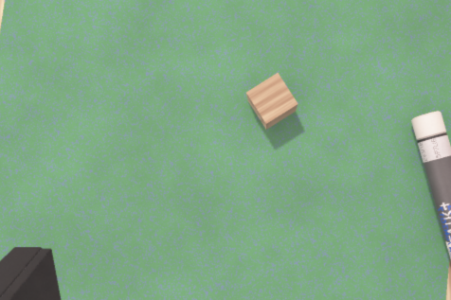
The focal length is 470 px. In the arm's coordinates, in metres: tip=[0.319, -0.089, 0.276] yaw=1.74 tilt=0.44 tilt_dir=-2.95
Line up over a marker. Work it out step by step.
Marker: pixel (446, 192)
Where the gripper would land: (265, 228)
Error right in the image ≈ 0.113 m
Error up in the image ≈ 0.023 m
Image right, in the arm's axes = (cos(yaw), sin(yaw)) = (cos(1.74), sin(1.74)) = (-0.168, 0.986)
Image up, in the arm's axes = (-sin(yaw), cos(yaw)) = (-0.986, -0.168)
Move = error right * image right + error up * image up = 0.113 * (-0.168, 0.986) + 0.023 * (-0.986, -0.168) = (-0.042, 0.108) m
Target = tip + move = (0.319, -0.089) + (-0.042, 0.108) = (0.277, 0.019) m
Length of the move = sqrt((-0.042)^2 + 0.108^2) = 0.116 m
Lined up before the move (within 0.02 m)? 0.116 >= 0.02, so no
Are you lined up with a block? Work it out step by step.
Block: pixel (272, 100)
Where the gripper would land: (265, 228)
Error right in the image ≈ 0.005 m
Error up in the image ≈ 0.080 m
Image right, in the arm's axes = (cos(yaw), sin(yaw)) = (cos(1.74), sin(1.74)) = (-0.168, 0.986)
Image up, in the arm's axes = (-sin(yaw), cos(yaw)) = (-0.986, -0.168)
Move = error right * image right + error up * image up = 0.005 * (-0.168, 0.986) + 0.080 * (-0.986, -0.168) = (-0.080, -0.009) m
Target = tip + move = (0.319, -0.089) + (-0.080, -0.009) = (0.239, -0.098) m
Length of the move = sqrt((-0.080)^2 + (-0.009)^2) = 0.081 m
Lined up (within 0.02 m)? 0.081 >= 0.02, so no
